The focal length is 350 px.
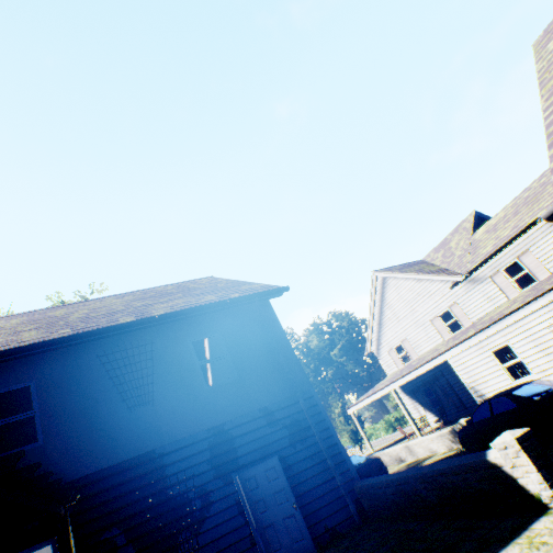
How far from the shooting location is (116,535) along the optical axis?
22.6 ft

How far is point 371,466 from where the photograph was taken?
14953 mm

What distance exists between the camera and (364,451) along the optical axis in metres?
52.7

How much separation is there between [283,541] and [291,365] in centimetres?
448

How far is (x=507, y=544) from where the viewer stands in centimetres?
464

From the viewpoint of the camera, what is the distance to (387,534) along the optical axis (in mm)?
6989

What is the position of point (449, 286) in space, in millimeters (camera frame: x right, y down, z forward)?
(10636, 758, 22938)

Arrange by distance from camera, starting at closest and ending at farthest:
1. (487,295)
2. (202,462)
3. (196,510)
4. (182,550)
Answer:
(182,550) < (196,510) < (202,462) < (487,295)

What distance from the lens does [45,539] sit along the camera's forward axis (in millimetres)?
6466

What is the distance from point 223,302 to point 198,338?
1364 mm

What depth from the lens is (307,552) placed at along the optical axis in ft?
24.6

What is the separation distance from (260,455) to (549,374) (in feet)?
40.2

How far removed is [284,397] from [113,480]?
4836 millimetres

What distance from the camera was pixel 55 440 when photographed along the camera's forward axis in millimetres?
7512

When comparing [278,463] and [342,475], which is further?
[342,475]

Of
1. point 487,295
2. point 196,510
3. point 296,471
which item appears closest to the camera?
point 196,510

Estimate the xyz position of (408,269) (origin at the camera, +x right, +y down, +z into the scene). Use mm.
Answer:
(9371, -396, 26324)

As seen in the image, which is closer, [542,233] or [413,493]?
[413,493]

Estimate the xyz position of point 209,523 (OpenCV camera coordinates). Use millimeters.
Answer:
(-1562, 5679, 7590)

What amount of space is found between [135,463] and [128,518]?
1.10 meters

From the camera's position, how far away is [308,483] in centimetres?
886

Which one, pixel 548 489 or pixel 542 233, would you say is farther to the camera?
pixel 542 233

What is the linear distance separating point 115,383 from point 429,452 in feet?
53.0
